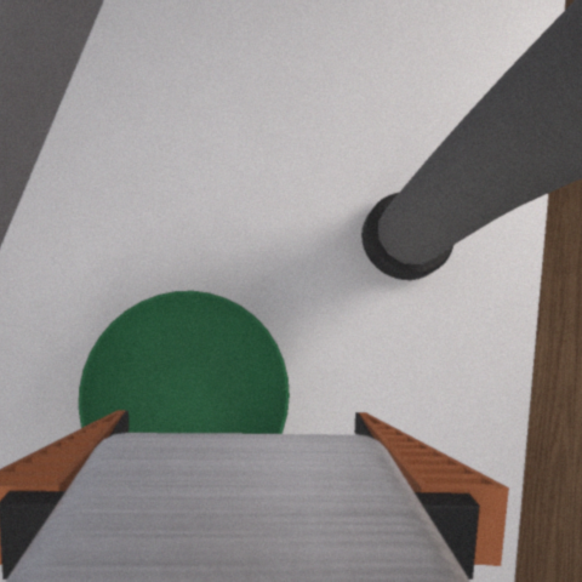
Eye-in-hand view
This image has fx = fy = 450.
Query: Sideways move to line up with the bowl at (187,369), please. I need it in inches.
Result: Left: 2.1 inches.
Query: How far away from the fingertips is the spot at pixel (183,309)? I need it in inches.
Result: 10.3 inches.
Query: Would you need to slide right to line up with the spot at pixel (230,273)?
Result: Nope.
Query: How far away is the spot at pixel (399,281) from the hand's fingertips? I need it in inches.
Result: 13.2 inches.
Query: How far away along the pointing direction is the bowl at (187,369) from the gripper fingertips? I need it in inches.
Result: 9.9 inches.
